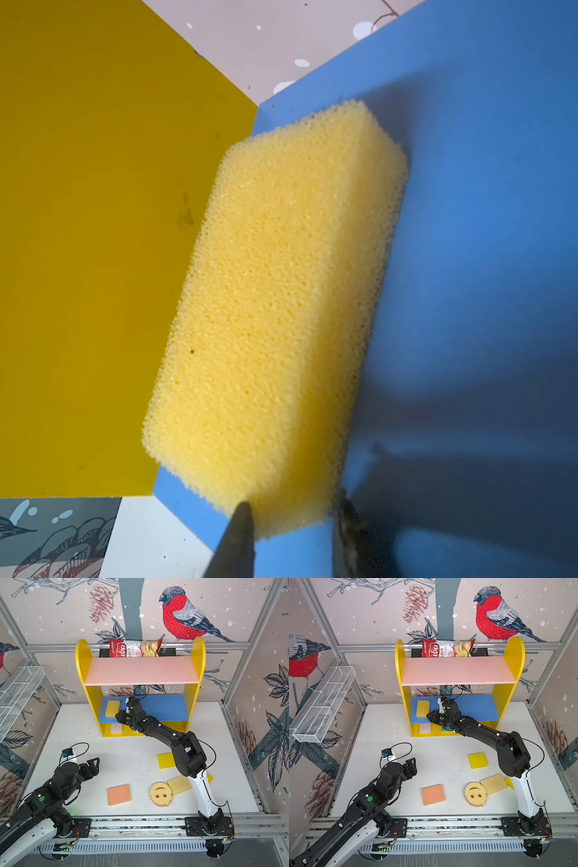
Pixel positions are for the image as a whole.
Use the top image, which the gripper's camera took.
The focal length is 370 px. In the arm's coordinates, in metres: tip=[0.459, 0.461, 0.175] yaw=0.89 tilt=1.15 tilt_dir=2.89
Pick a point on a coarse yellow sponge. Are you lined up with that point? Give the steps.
Coarse yellow sponge: pixel (278, 305)
Where the gripper would land if lowered vertically: (291, 519)
Error right in the picture ≈ 0.011 m, ignoring height (the point only appears left of the landing spot because of the viewpoint)
Error up in the picture ≈ 0.049 m
Picture right, in the arm's axes = (cos(yaw), sin(yaw)) = (cos(0.89), sin(0.89)) = (0.629, 0.777)
Picture up, in the arm's axes = (-sin(yaw), cos(yaw)) = (-0.777, 0.629)
Move = error right × picture right + error up × picture up = 0.011 × (0.629, 0.777) + 0.049 × (-0.777, 0.629) = (-0.031, 0.039) m
Goal = tip + move = (0.459, 0.461) + (-0.031, 0.039) = (0.428, 0.500) m
Length of the move = √((-0.031)² + 0.039²) = 0.050 m
Lined up (within 0.02 m)? 0.050 ≥ 0.02, so no
